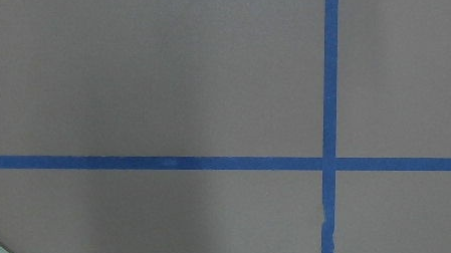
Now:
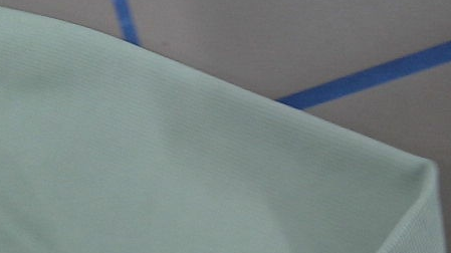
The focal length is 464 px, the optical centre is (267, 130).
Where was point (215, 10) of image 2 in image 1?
out of view
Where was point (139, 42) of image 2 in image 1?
out of view
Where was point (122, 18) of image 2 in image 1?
out of view
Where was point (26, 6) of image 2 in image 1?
out of view
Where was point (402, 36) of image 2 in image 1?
out of view
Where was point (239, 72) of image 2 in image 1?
out of view
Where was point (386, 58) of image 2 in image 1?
out of view
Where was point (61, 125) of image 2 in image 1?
out of view
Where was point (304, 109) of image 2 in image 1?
out of view
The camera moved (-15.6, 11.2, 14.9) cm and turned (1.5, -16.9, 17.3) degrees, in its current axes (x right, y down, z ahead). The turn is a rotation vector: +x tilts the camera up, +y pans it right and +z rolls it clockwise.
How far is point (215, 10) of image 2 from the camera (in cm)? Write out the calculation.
Match in image 1: out of view, so can't triangulate
Depth ≈ 26.8 cm
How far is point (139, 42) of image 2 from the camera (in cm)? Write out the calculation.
Match in image 1: out of view, so can't triangulate
Depth ≈ 28.2 cm
